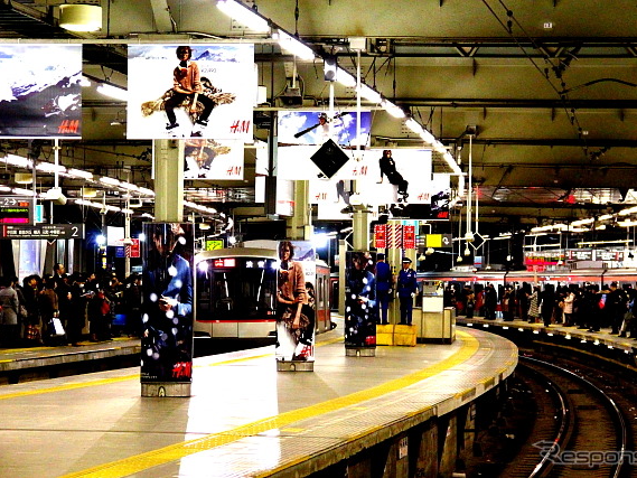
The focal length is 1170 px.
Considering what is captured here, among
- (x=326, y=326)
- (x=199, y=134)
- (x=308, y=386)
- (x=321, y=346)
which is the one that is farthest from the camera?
(x=326, y=326)

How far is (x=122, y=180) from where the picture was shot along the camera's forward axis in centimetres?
3310

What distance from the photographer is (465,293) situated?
60.3 meters

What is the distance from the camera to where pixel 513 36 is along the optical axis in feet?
55.9

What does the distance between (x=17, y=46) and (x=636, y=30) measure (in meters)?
8.80

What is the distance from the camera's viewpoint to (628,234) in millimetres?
68099

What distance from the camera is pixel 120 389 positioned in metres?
15.3

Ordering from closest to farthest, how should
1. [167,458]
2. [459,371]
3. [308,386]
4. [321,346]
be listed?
[167,458] → [308,386] → [459,371] → [321,346]

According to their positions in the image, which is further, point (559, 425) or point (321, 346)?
point (321, 346)

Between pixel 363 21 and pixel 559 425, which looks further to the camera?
pixel 559 425

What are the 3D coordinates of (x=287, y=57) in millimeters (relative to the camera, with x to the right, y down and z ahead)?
(-540, -3122, 20095)

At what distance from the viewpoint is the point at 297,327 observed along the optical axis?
59.5 feet

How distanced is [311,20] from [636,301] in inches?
689

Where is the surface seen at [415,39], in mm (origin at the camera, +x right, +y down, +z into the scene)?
(1464, -2995, 17545)

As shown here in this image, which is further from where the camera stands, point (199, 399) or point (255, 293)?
point (255, 293)

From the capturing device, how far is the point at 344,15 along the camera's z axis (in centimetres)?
1753

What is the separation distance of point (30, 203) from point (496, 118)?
11.1m

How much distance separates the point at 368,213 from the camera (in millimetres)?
22733

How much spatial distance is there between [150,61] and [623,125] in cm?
1531

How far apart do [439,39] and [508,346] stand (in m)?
12.9

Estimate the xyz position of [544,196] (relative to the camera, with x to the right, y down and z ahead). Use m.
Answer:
(7.78, -1.46, 40.15)

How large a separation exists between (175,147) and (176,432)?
15.3ft

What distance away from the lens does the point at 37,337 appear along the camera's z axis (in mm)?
26228
